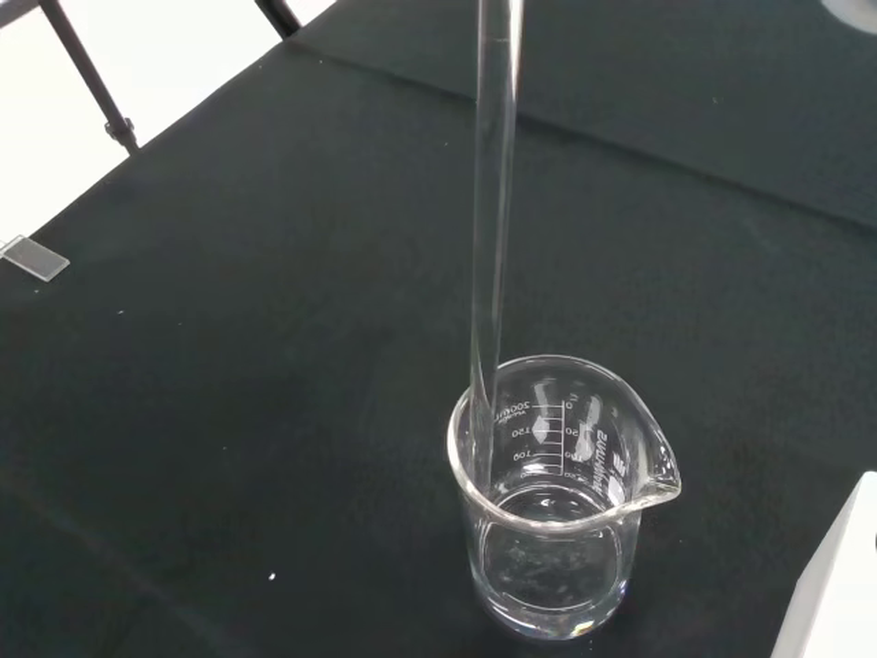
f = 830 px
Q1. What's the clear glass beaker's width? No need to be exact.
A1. 3 in.

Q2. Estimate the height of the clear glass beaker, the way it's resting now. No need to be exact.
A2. 4 in.

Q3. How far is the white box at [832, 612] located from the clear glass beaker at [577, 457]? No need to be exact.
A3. 4 in.

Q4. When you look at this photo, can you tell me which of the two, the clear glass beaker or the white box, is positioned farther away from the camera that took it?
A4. The clear glass beaker.

